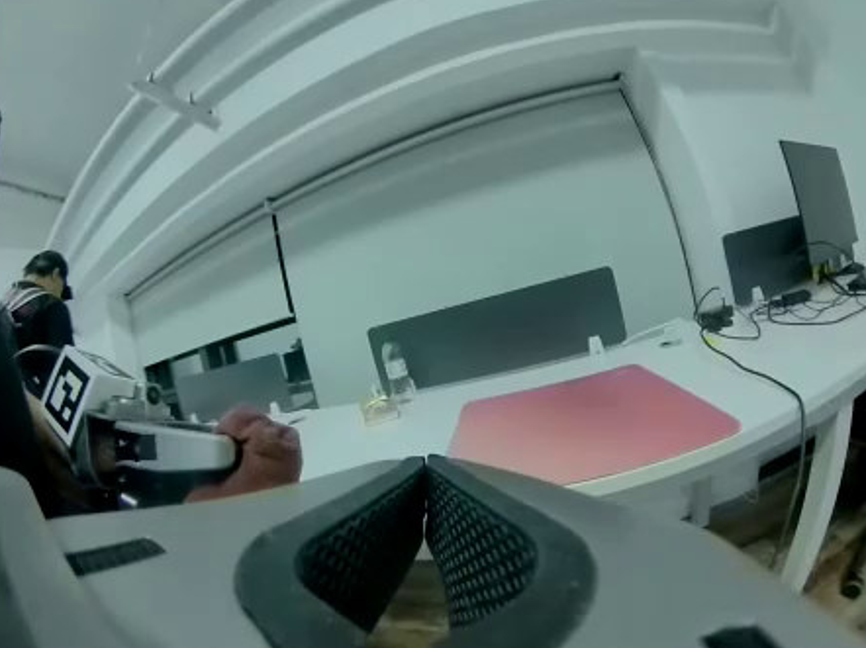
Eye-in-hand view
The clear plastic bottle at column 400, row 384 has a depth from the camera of 35.3 in.
